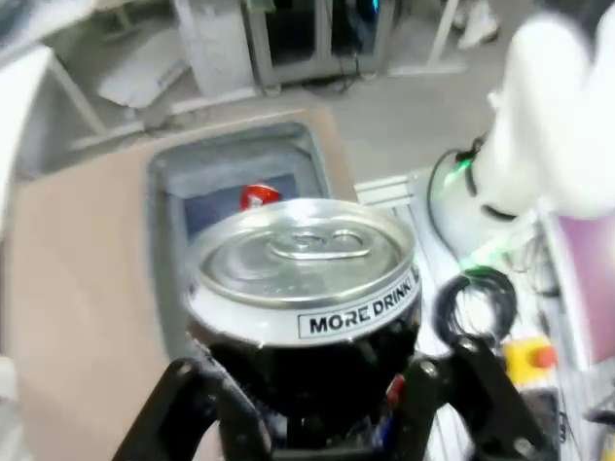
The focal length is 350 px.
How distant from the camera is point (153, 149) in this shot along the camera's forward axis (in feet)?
1.713

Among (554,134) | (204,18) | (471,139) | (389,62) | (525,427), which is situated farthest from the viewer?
(389,62)

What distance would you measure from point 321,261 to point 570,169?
0.315 m

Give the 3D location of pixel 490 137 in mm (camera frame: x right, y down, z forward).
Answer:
(240, -123, 410)

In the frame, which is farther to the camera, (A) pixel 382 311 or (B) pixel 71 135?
(B) pixel 71 135

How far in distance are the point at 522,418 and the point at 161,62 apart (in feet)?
6.608

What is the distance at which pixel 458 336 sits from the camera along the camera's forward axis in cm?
53.1

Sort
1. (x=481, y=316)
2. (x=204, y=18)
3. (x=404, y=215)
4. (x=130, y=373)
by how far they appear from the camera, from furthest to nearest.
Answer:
(x=204, y=18) > (x=404, y=215) > (x=481, y=316) > (x=130, y=373)

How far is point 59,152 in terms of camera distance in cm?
155.7

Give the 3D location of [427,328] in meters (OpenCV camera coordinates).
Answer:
(0.202, 0.164, 0.554)

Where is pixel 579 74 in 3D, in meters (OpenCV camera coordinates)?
(0.265, -0.155, 0.246)

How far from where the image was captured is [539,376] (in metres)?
0.466

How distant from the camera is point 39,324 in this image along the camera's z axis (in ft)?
1.372

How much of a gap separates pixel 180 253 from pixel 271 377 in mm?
392

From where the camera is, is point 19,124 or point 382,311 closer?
point 382,311

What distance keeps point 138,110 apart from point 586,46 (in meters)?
1.867

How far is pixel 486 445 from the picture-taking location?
71 millimetres

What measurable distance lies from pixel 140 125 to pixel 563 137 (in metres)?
1.771

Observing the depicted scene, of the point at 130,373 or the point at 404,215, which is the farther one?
the point at 404,215

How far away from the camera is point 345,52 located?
1.496 metres

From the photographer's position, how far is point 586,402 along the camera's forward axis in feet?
1.493

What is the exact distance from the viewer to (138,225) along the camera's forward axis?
1.565 feet

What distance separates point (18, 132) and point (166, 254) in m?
0.561
